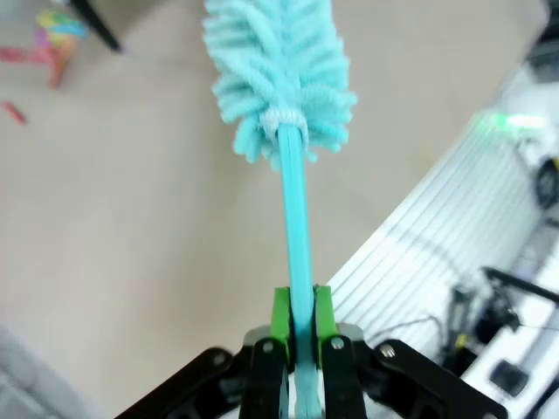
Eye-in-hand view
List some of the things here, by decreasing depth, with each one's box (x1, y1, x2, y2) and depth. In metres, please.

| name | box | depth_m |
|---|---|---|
| black wheel | [535, 159, 559, 210] | 0.683 |
| white ribbed panel | [329, 118, 541, 355] | 0.641 |
| black furniture leg | [70, 0, 121, 52] | 0.283 |
| colorful plastic toy | [36, 10, 87, 47] | 0.270 |

